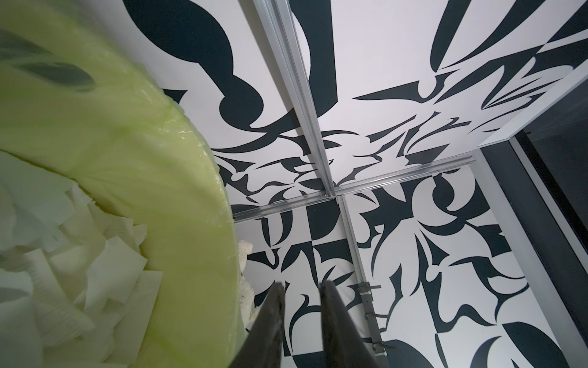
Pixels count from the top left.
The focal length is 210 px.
Find the depth of point (470, 314). A rough figure will do.
Seen from the camera, point (470, 314) lies at a depth of 63 cm.

Could you figure out which of point (84, 97) and point (296, 245) is farther away?
Of point (84, 97) and point (296, 245), the one sitting further away is point (296, 245).

Estimate the camera's range to point (151, 42). A rough figure will do.
The distance from the camera to point (151, 42) is 23 cm.

